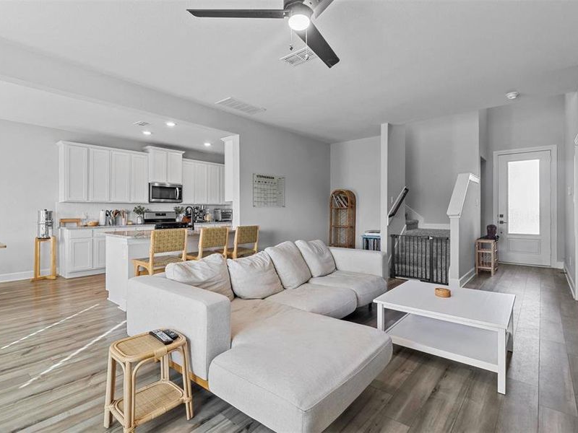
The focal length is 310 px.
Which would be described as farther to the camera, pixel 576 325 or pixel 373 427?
pixel 576 325

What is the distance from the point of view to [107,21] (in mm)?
2393

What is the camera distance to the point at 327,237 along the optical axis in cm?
681

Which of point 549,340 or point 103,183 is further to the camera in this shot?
point 103,183

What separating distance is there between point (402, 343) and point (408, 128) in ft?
18.7

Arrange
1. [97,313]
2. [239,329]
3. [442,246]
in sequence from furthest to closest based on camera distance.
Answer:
[442,246] > [97,313] > [239,329]

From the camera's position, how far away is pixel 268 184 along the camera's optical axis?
17.3 feet

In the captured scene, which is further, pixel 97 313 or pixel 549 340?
pixel 97 313

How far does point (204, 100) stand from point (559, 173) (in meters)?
6.60

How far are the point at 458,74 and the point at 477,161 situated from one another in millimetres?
3166

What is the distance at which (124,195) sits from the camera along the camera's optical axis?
242 inches

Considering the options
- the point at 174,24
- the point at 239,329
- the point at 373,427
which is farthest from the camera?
the point at 174,24

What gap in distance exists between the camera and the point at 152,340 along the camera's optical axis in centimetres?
174

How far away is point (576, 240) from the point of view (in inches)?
153

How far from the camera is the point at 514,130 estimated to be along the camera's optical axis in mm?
6319

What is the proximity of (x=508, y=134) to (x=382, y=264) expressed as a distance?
514cm

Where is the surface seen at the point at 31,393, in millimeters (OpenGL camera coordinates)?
(-1641, -1131, -2015)

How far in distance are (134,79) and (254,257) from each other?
237 centimetres

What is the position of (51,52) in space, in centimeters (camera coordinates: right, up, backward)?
(-216, 150, -287)

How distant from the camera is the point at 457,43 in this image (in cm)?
264

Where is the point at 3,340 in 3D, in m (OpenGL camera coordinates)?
(-2.55, -1.11, -2.84)

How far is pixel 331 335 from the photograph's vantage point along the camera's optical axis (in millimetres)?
1837

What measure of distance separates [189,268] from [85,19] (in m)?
2.05
